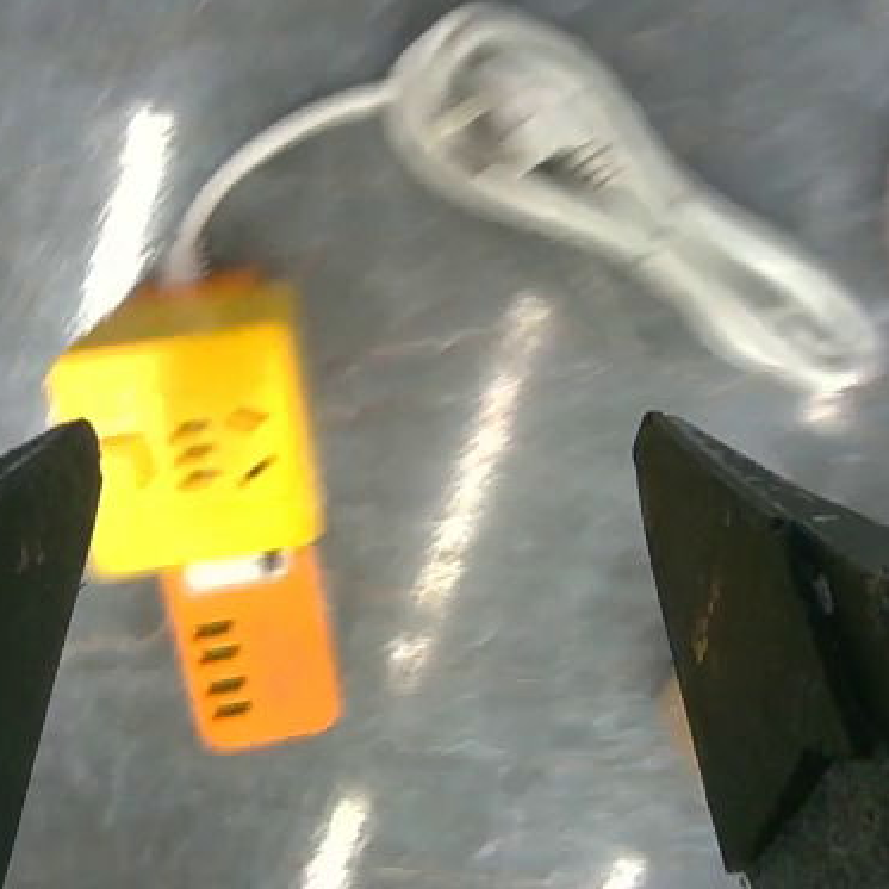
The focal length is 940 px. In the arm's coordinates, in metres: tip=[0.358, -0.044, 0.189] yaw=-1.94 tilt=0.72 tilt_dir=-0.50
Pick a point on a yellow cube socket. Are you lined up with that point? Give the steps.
Yellow cube socket: at (187, 377)
Where the gripper would land if lowered vertically: (318, 290)
Error right in the picture ≈ -0.036 m
Error up in the picture ≈ -0.009 m
Picture right, in the arm's axes = (cos(yaw), sin(yaw)) = (cos(-1.94), sin(-1.94)) = (-0.361, -0.933)
Picture up, in the arm's axes = (-sin(yaw), cos(yaw)) = (0.933, -0.361)
Move = error right · picture right + error up · picture up = -0.036 · (-0.361, -0.933) + (-0.009) · (0.933, -0.361) = (0.005, 0.037) m
Goal = tip + move = (0.358, -0.044) + (0.005, 0.037) = (0.363, -0.007) m
Length of the move = √(0.005² + 0.037²) = 0.037 m
Lined up (within 0.02 m)? 0.037 ≥ 0.02, so no
